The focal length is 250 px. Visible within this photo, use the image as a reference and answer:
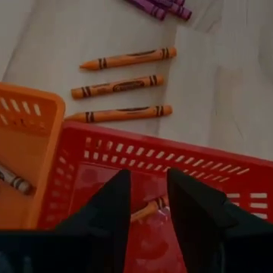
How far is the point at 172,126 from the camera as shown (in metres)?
0.22

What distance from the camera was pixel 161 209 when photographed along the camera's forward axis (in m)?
0.20

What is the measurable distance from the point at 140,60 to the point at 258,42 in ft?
0.46

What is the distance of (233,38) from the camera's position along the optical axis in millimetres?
264

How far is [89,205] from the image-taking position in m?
0.07

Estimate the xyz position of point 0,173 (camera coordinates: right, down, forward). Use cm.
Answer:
(-10.1, 2.8, 17.8)

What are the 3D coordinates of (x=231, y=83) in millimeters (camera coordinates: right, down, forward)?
(95, -53, 249)

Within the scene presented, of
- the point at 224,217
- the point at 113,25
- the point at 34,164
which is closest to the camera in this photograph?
the point at 224,217

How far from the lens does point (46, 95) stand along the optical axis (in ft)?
0.47

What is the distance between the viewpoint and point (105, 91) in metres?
0.22

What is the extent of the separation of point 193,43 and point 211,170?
0.446 ft

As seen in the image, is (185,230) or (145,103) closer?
(185,230)

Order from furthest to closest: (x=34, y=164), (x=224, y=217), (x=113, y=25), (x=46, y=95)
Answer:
(x=113, y=25)
(x=34, y=164)
(x=46, y=95)
(x=224, y=217)

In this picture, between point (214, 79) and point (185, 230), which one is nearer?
point (185, 230)

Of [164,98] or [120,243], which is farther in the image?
[164,98]

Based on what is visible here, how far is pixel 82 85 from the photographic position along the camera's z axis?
21.5cm

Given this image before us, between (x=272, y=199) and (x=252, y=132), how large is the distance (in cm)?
8.6

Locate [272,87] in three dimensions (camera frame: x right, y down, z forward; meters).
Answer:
(0.142, -0.051, 0.258)

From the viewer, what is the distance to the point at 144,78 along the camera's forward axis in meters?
0.23

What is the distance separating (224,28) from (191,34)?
1.59 inches

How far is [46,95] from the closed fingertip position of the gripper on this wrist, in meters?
0.08

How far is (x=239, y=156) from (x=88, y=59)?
0.15 metres

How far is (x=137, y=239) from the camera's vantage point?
0.624 feet

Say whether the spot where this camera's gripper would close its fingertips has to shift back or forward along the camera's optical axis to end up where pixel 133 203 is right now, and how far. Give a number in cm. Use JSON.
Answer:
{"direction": "forward", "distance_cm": 8.7}

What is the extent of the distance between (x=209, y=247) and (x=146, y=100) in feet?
0.56

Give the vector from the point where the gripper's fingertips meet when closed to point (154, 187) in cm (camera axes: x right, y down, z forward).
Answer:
(0.8, 2.2, 9.4)

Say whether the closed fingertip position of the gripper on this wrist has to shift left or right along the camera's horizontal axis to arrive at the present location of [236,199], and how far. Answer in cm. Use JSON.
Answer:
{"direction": "right", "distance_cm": 7.4}
